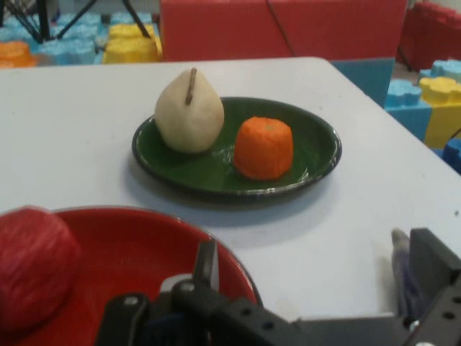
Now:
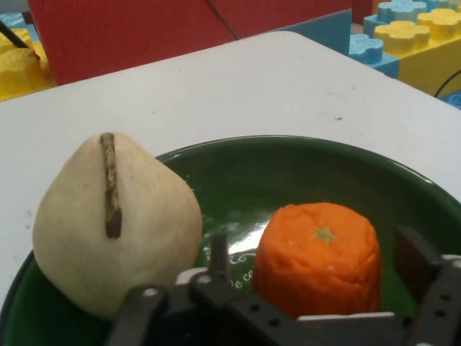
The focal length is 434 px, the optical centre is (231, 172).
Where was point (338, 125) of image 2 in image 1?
[319, 111]
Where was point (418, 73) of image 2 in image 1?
[449, 123]
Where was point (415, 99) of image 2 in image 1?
[372, 108]
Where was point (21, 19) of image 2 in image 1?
[149, 19]
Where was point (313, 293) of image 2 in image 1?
[255, 141]
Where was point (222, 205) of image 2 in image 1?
[238, 127]
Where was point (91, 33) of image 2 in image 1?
[196, 37]
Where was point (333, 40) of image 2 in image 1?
[376, 79]
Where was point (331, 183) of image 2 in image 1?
[294, 127]
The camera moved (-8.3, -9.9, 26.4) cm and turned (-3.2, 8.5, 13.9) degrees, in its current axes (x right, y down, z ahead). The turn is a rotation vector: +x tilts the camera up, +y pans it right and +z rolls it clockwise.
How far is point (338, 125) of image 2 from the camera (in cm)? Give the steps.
In image 1: (319, 111)
Lens distortion: small
Without the rotation = (319, 111) rotated by (3.2, -8.5, -13.9) degrees = (235, 76)
Shift in x = 235 − 338 = -103 px
Pixels from centre = 235 − 231 = 4 px
Depth = (focal length × move right − pixels from centre × move ahead) ÷ shift = (434 × (-8.3) − 4 × 26.4) ÷ (-103) = (-3602.2 − 105.6) ÷ (-103) = -3707.8 ÷ (-103) = 36.0 cm
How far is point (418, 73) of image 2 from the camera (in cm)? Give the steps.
In image 1: (449, 123)
Lens distortion: small
Without the rotation = (449, 123) rotated by (3.2, -8.5, -13.9) degrees = (356, 61)
Shift in x = 356 − 418 = -62 px
Pixels from centre = 356 − 231 = 125 px
Depth = (focal length × move right − pixels from centre × move ahead) ÷ shift = (434 × (-8.3) − 125 × 26.4) ÷ (-62) = (-3602.2 − 3300) ÷ (-62) = -6902.2 ÷ (-62) = 111.3 cm
